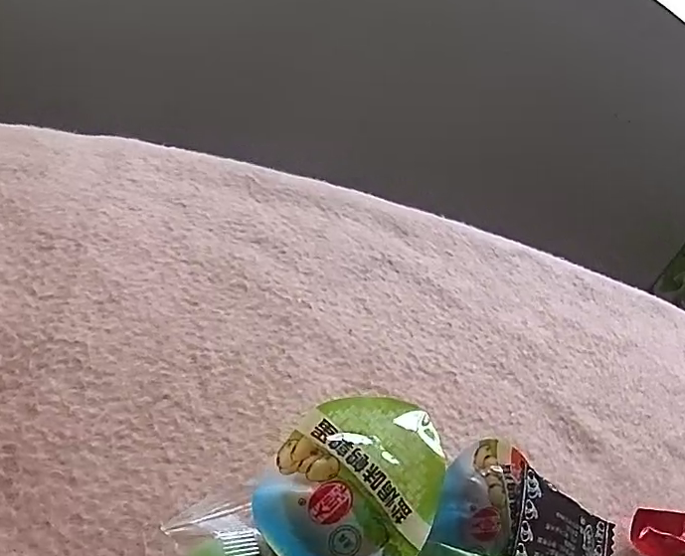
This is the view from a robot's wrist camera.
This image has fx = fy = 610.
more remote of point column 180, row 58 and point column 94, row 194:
Point column 180, row 58
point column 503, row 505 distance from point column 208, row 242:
124 millimetres
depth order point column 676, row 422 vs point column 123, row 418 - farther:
Point column 676, row 422
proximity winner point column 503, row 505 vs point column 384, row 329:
Point column 503, row 505
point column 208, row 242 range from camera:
201 millimetres
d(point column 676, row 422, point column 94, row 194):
256 millimetres
